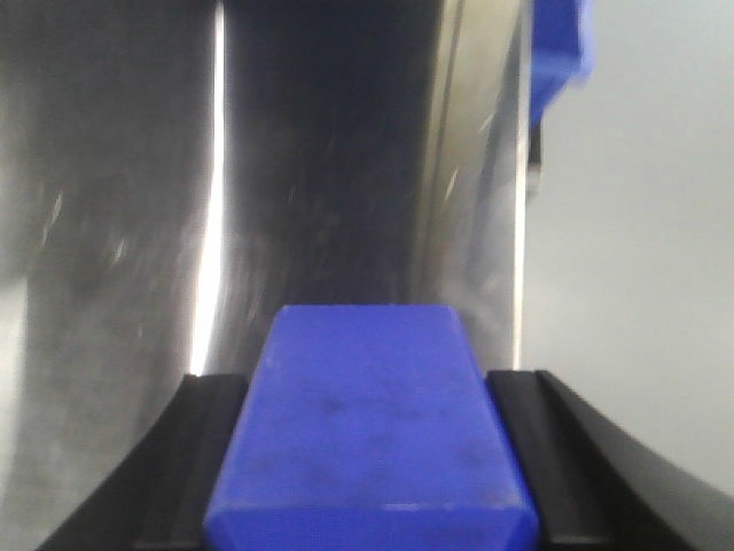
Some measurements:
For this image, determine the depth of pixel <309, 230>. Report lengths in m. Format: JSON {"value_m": 0.262}
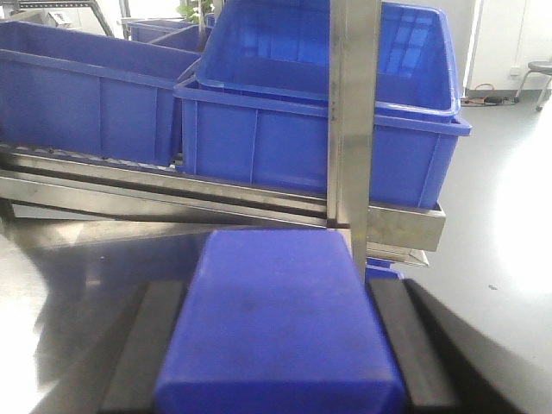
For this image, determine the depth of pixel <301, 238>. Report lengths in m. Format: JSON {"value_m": 0.121}
